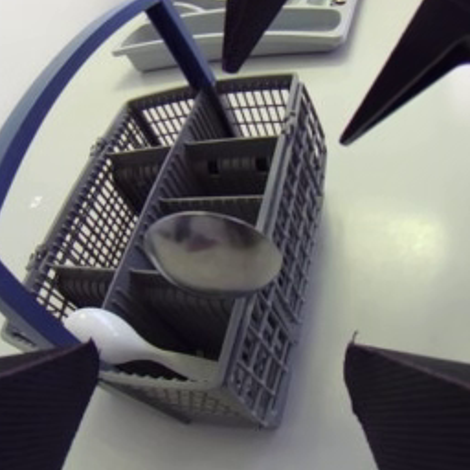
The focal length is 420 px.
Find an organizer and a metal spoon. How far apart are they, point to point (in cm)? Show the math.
Organizer: pixel (210, 145), depth: about 27.1 cm
Metal spoon: pixel (206, 248), depth: about 13.4 cm
Difference in the image plane: about 6.8 cm
Depth difference = 27.1 - 13.4 = 13.7 cm
Distance = sqrt(difference in the image plane^2 + depth difference^2) = sqrt(6.8^2 + 13.7^2) = 15.3 cm
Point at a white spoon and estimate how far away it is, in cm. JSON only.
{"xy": [96, 324], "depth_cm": 19.7}
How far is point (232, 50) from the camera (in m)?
0.183
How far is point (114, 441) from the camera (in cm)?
28.8
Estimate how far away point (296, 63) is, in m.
0.490
